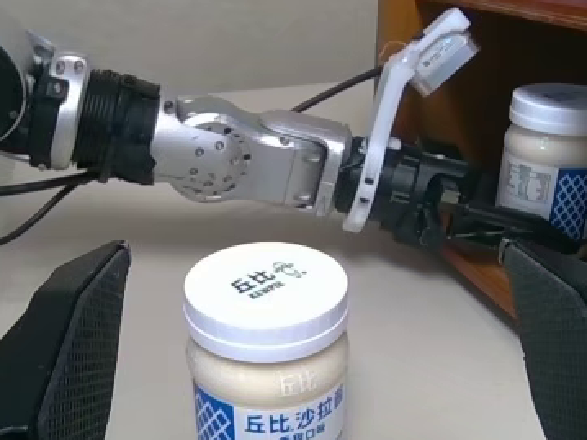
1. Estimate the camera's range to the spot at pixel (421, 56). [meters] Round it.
0.34 meters
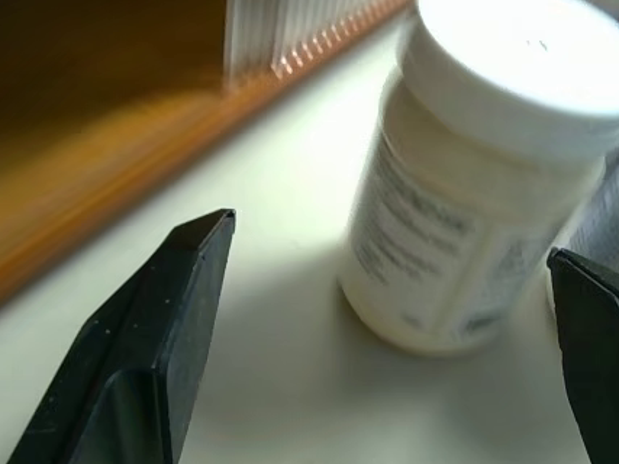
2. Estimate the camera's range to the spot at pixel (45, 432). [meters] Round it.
0.07 meters
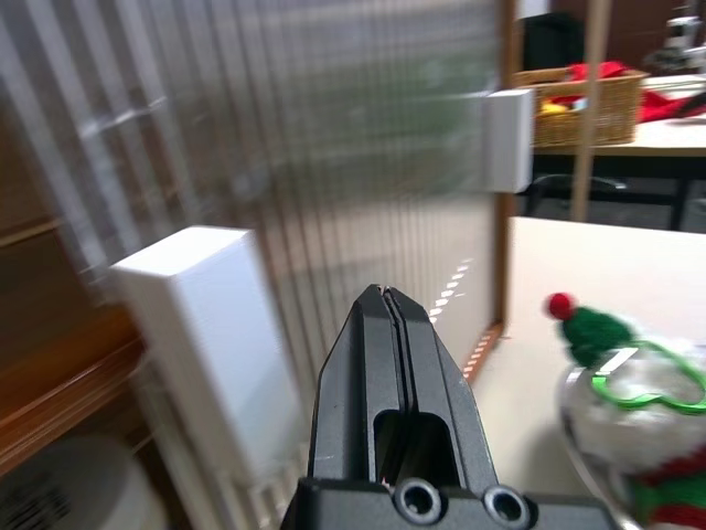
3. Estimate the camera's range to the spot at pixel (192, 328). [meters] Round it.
0.08 meters
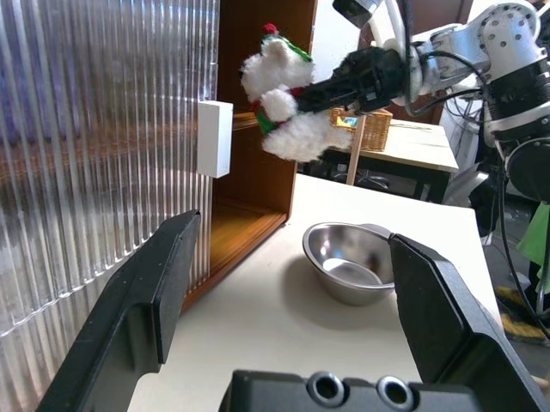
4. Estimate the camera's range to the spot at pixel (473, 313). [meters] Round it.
0.07 meters
